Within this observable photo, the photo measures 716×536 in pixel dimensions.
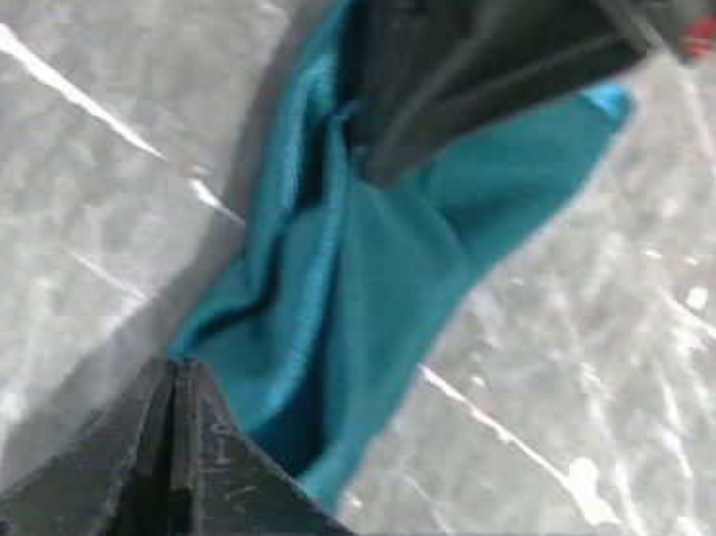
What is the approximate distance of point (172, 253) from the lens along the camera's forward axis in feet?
0.777

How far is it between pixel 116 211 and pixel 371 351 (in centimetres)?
8.5

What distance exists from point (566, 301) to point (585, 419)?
4.7 centimetres

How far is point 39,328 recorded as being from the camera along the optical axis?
0.223 m

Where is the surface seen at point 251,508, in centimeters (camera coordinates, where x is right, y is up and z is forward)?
(-1.1, -2.4, 8.1)

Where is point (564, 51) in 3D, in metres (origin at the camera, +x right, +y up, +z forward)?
(0.048, 0.052, 0.210)

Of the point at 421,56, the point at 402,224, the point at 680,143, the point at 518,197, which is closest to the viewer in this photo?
the point at 421,56

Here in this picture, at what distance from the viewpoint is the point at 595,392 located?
32.1cm

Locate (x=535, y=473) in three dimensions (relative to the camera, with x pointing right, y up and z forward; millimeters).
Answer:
(63, -74, 316)

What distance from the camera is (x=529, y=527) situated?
1.050ft

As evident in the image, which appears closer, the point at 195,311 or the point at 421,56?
the point at 421,56

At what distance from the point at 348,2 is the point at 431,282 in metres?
0.085

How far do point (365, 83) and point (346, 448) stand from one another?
0.339 feet

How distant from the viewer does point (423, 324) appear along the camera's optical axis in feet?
0.849

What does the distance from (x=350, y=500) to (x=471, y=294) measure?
0.262 ft

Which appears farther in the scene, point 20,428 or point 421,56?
point 20,428

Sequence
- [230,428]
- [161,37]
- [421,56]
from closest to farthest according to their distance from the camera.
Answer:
[230,428] < [421,56] < [161,37]

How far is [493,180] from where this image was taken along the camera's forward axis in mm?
274

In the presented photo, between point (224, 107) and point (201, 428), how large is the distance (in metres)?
0.149

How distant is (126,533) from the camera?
0.073 m

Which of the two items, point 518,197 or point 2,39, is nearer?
point 2,39

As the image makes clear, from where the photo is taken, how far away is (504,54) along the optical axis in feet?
0.684

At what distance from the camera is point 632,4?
183 millimetres
